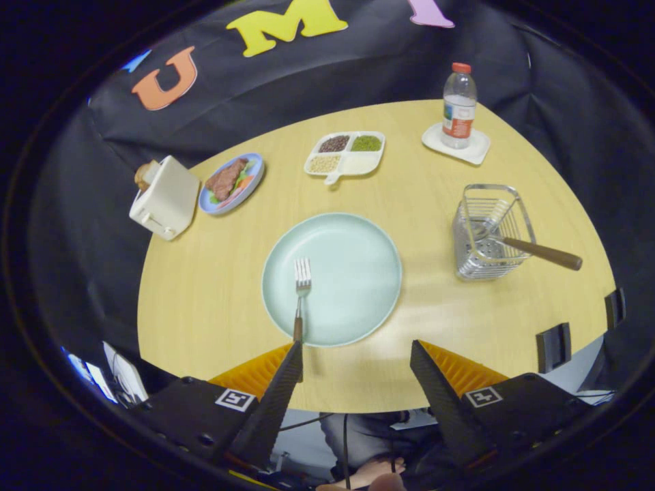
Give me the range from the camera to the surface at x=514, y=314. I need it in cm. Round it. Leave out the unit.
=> 19
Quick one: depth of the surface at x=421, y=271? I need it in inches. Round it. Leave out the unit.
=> 11
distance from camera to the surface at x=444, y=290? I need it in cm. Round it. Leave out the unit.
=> 25
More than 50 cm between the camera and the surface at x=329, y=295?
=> No.
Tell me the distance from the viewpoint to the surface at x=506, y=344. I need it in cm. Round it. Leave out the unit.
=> 18
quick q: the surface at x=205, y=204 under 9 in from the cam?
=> No.
